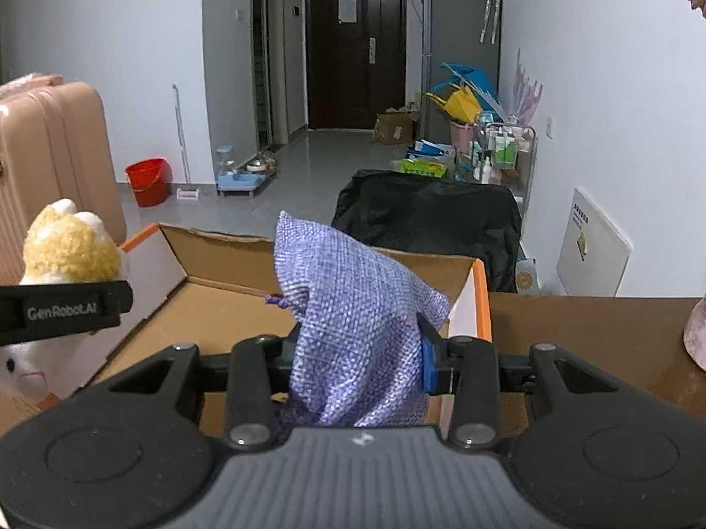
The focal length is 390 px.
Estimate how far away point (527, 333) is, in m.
0.328
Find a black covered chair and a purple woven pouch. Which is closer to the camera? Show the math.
Black covered chair: pixel (430, 210), depth ≈ 102.3 cm
Purple woven pouch: pixel (354, 313), depth ≈ 10.9 cm
Comparison: 10.9 < 102.3
Closer to the camera: purple woven pouch
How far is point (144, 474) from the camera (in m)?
0.040
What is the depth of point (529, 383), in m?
0.087
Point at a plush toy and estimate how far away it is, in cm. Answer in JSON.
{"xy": [70, 250], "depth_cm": 15.9}
